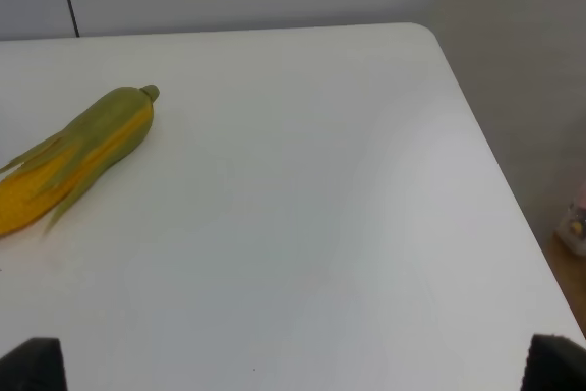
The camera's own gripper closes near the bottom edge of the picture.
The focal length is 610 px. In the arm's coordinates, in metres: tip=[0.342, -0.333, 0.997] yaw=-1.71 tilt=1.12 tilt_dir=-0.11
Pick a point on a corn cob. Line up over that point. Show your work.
Corn cob: at (67, 161)
Going straight down, the gripper lands: below the picture
Offset right in the picture ≈ -0.181 m
Offset up in the picture ≈ 0.307 m
Picture right, in the arm's axes = (cos(yaw), sin(yaw)) = (cos(-1.71), sin(-1.71)) = (-0.139, -0.990)
Picture up, in the arm's axes = (-sin(yaw), cos(yaw)) = (0.990, -0.139)
Move = offset right × picture right + offset up × picture up = -0.181 × (-0.139, -0.990) + 0.307 × (0.990, -0.139) = (0.329, 0.137) m
New position = tip + move = (0.342, -0.333) + (0.329, 0.137) = (0.671, -0.196) m
Length of the move = √(0.329² + 0.137²) = 0.356 m
Lined up to begin with (within 0.02 m)? 0.356 ≥ 0.02, so no
